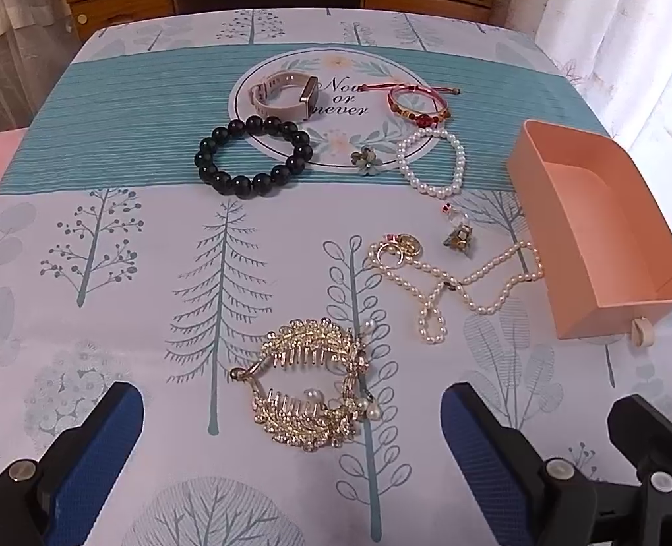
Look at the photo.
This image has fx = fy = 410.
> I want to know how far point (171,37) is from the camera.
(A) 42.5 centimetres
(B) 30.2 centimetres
(A)
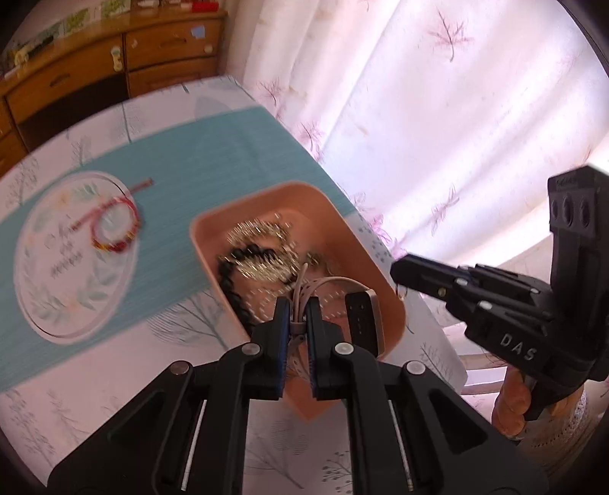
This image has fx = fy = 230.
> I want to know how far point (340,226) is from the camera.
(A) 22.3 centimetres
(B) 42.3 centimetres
(A)
